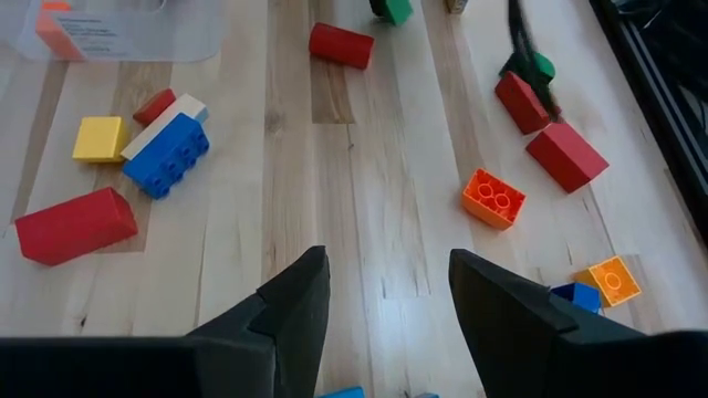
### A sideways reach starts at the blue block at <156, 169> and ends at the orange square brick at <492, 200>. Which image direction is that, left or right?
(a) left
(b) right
b

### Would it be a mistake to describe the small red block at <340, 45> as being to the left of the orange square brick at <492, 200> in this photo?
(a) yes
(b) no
b

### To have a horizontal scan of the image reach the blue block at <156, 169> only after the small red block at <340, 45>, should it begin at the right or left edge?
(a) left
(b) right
b

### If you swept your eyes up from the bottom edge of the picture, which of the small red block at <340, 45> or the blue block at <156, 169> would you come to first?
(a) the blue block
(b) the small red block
a

